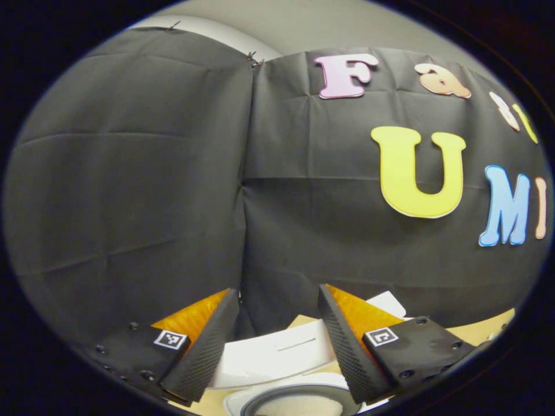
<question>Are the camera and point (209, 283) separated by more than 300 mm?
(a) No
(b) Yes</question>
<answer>(b) Yes</answer>
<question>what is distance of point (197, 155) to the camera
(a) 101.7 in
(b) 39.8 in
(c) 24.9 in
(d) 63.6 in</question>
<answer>(c) 24.9 in</answer>
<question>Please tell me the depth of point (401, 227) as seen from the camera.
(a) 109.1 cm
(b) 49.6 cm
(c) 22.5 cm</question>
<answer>(b) 49.6 cm</answer>
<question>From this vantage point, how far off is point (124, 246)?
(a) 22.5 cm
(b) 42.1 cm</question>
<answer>(b) 42.1 cm</answer>
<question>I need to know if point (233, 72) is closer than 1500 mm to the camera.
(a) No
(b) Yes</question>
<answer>(b) Yes</answer>
